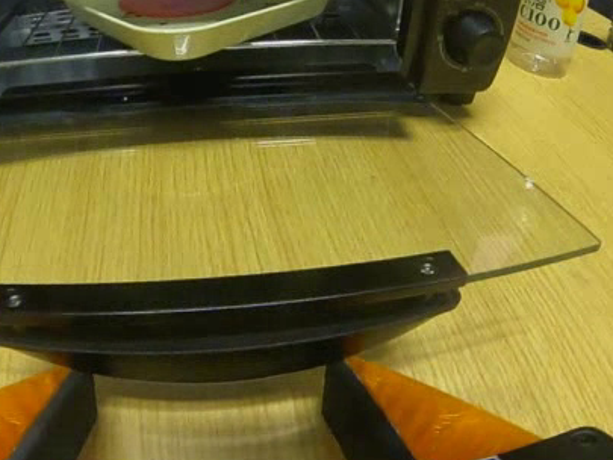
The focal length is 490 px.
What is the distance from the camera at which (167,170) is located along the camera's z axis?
0.766 ft

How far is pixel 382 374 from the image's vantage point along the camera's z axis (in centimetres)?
14.0

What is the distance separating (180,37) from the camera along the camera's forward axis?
0.653ft

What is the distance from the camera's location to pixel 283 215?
21.9 centimetres

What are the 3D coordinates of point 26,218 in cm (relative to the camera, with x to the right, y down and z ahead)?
(-13.0, -0.3, 20.0)

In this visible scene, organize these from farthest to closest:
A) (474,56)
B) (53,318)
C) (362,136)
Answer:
(362,136), (474,56), (53,318)

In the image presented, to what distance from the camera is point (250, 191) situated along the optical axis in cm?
22.8

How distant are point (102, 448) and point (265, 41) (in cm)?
21.6

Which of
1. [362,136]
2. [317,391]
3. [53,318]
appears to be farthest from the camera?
[362,136]

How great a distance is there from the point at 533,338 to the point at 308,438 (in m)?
0.10

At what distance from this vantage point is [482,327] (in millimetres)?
185

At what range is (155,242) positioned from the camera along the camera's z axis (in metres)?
0.20

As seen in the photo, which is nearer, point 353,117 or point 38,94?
point 38,94

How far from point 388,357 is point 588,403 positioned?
0.297 ft

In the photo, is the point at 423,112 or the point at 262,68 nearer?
the point at 262,68

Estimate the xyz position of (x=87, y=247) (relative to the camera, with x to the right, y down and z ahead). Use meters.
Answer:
(-0.094, 0.011, 0.194)

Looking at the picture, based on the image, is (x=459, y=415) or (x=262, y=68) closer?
(x=459, y=415)

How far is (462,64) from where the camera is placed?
24.0 centimetres

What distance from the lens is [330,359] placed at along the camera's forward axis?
138mm

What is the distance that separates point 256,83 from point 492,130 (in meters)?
0.15

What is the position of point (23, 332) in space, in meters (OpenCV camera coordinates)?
(-0.070, 0.032, 0.105)

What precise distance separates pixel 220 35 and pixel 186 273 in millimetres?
125

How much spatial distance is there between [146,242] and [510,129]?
0.765ft
